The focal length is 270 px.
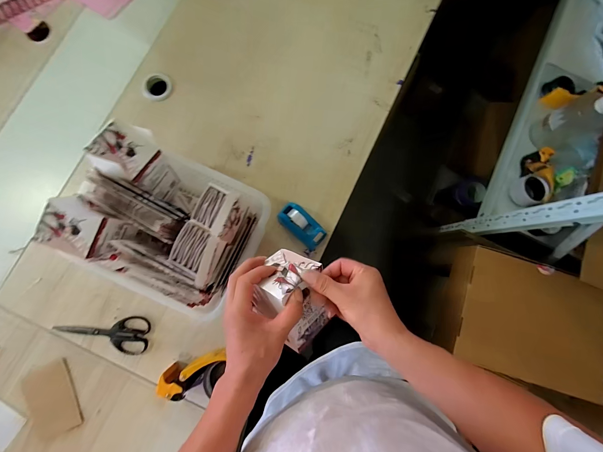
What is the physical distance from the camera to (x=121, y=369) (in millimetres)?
588

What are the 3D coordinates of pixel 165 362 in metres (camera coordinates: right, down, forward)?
(-0.293, 0.293, 0.590)

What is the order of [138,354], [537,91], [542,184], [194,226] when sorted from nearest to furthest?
[194,226]
[138,354]
[542,184]
[537,91]

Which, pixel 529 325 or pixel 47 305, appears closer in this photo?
pixel 47 305

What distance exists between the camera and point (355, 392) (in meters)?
0.359

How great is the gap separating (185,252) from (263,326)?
0.260 m

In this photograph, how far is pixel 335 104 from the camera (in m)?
0.678

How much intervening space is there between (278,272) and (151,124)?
500 millimetres

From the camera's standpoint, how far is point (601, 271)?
2.419ft

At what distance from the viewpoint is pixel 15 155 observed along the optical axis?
683mm

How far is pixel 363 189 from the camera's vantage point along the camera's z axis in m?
1.545

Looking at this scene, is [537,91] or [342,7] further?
[537,91]

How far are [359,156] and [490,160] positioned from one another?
2.577 feet

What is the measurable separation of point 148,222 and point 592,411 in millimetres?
1226

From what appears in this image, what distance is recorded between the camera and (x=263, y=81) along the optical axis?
0.687 m

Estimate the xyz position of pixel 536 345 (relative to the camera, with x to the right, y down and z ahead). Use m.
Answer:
(0.710, 0.361, 0.828)

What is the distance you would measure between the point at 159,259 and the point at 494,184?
3.172 ft

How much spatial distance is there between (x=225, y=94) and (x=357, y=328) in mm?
633

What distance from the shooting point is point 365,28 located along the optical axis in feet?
2.364

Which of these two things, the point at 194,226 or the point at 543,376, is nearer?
the point at 194,226

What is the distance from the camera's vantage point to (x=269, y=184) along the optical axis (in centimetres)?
65.7

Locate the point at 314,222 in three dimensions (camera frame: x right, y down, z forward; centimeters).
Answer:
(3.0, -0.7, 61.4)

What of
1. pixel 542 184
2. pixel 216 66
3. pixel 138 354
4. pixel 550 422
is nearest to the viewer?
pixel 550 422
